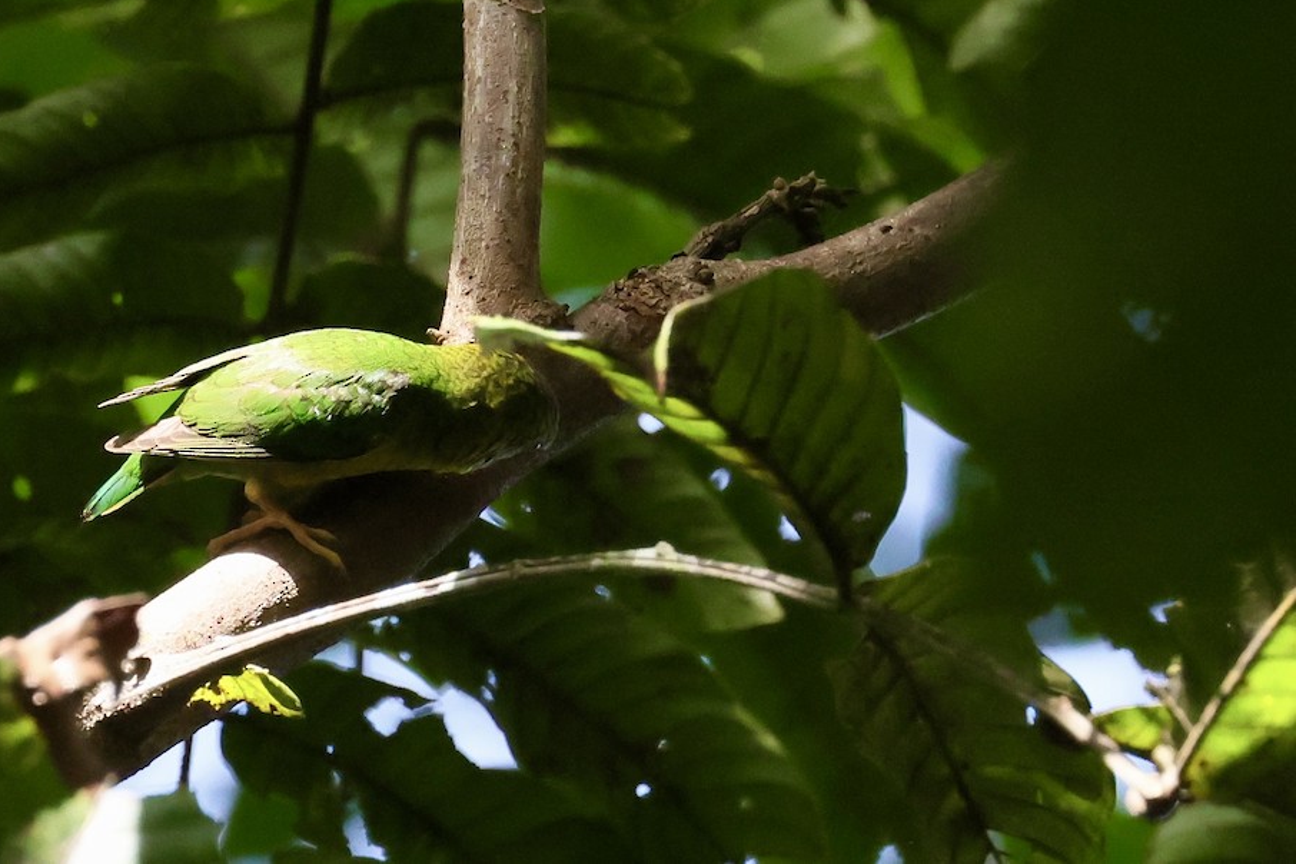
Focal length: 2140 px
closest to lens, the green parrot or the dark shaded leaf near <620, 720>	the green parrot
the thin twig near <464, 587> depth	466 millimetres
est. distance the thin twig near <464, 587> to the green parrot near <328, 421>	88 millimetres
distance from camera to the point at <338, 100>	789 millimetres
closer to camera (the point at <332, 469> vs the point at <999, 331>)	the point at <999, 331>
Euclidean distance the dark shaded leaf near <620, 720> to the point at <1243, 185>	397 millimetres
viewer distance to the point at <1243, 185>	263 millimetres
